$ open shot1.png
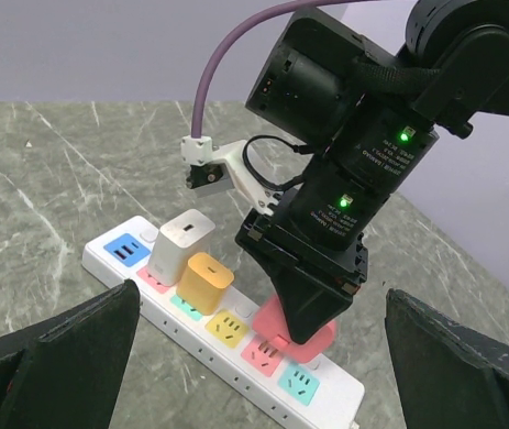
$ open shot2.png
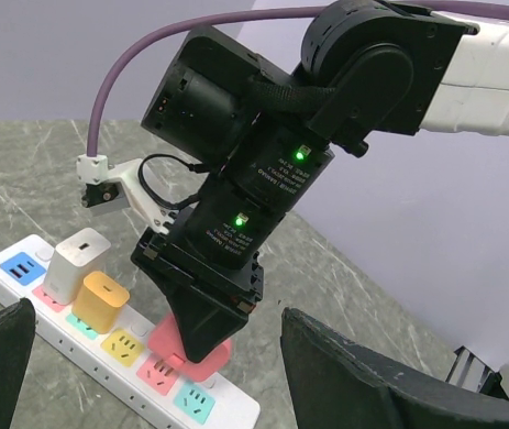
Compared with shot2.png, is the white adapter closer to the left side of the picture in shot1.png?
no
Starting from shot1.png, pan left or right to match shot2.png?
right
